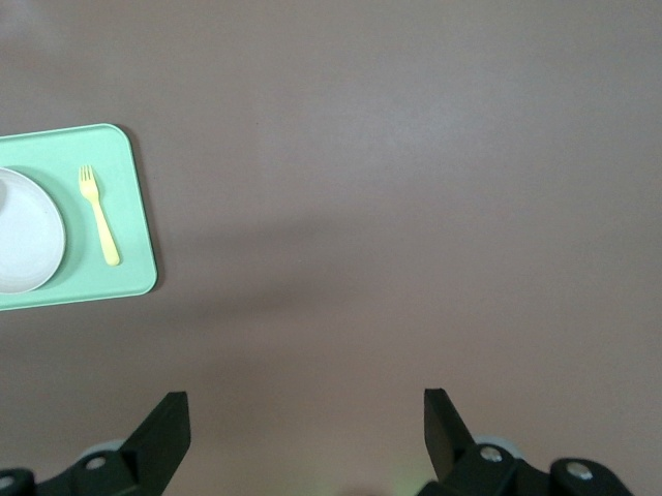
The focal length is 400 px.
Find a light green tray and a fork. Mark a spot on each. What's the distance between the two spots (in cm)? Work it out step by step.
Light green tray: at (49, 157), depth ≈ 60.4 cm
Fork: at (86, 175), depth ≈ 60.6 cm
Gap in the image plane ≈ 6.2 cm
Depth gap = 60.6 - 60.4 = 0.2 cm
Straight-line distance = √(gap in the image plane² + depth gap²) = √(6.2² + 0.2²) = 6.2 cm
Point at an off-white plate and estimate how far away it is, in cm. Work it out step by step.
Position in the image: (31, 221)
Opposite edges: (32, 181), (32, 288)
Size in pixels = 288 - 181 = 107 px
True size ≈ 17.2 cm
Depth = focal length × true size / size in pixels = 400 × 17.2 / 107 = 64.3 cm
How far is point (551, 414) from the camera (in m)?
0.673
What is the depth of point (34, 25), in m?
0.570
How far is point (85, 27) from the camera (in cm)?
56.9
